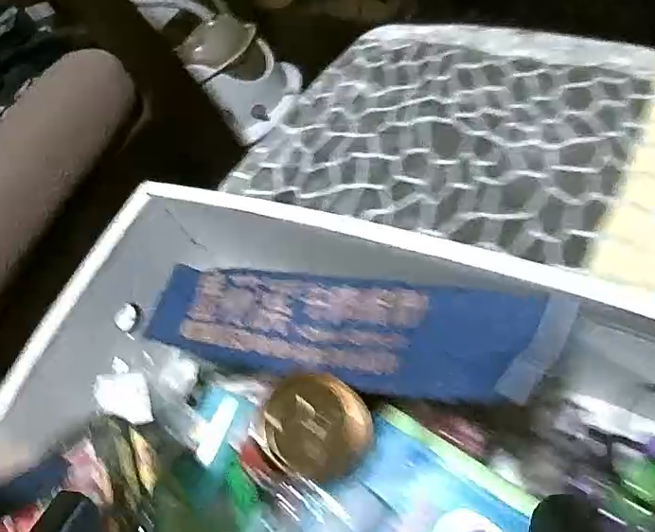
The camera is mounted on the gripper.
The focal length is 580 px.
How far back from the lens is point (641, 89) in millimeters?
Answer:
392
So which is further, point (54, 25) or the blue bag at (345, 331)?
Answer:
point (54, 25)
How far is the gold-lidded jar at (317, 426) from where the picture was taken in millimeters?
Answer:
241
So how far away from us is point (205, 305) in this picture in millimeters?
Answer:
344
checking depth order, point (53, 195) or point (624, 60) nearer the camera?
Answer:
point (624, 60)
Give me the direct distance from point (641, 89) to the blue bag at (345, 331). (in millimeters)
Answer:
315
